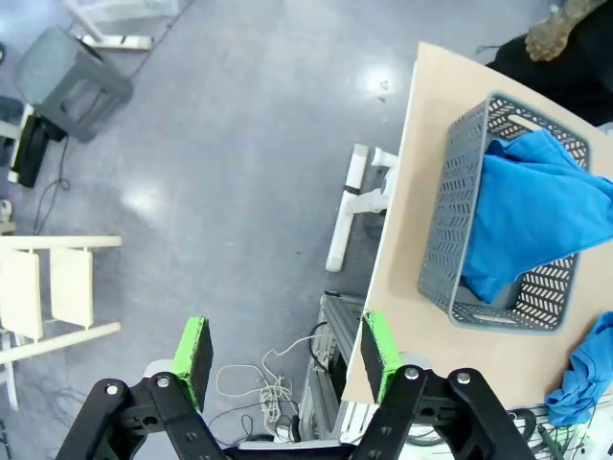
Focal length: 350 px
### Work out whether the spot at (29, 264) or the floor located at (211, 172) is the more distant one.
the floor located at (211, 172)

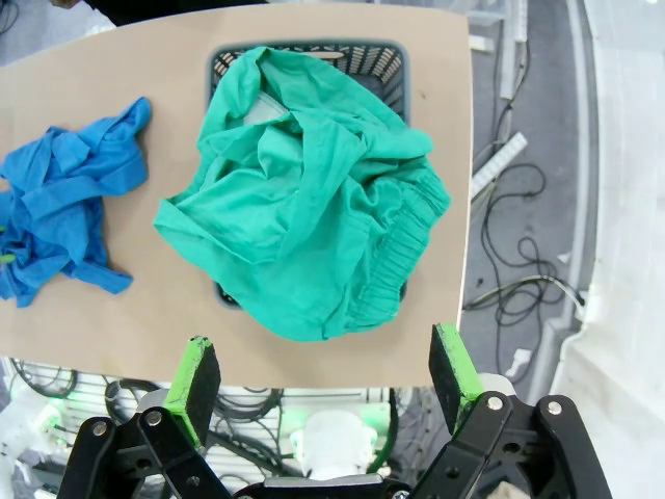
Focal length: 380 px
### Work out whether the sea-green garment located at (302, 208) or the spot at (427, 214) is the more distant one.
the spot at (427, 214)

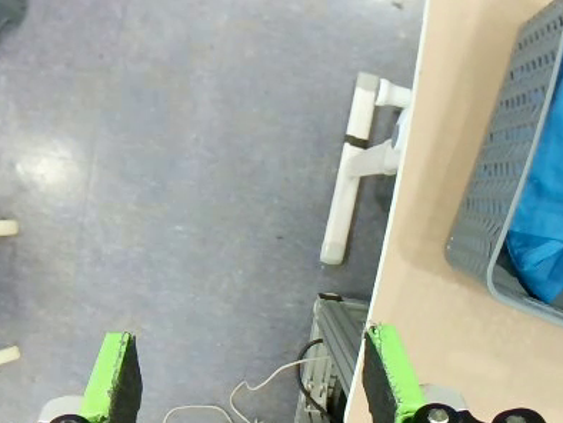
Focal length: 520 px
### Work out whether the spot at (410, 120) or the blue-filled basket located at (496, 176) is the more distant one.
the spot at (410, 120)

